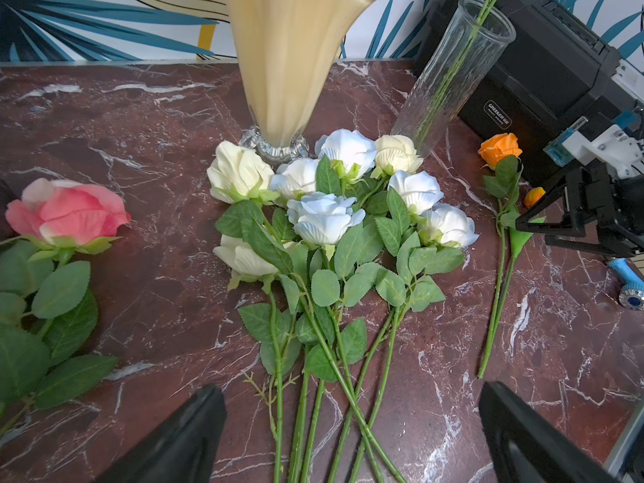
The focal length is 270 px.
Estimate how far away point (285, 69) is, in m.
0.24
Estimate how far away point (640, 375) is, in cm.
43.3
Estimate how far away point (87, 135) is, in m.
0.31
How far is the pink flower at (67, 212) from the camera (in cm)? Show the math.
Real span: about 4.6 cm
Endpoints: (66, 236), (70, 180)
Span in pixels = sqrt((70 - 66)^2 + (236 - 180)^2) = 56 px
Distance from the camera = focal length * real span / span in pixels = 270 * 4.6 / 56 = 22.2 cm
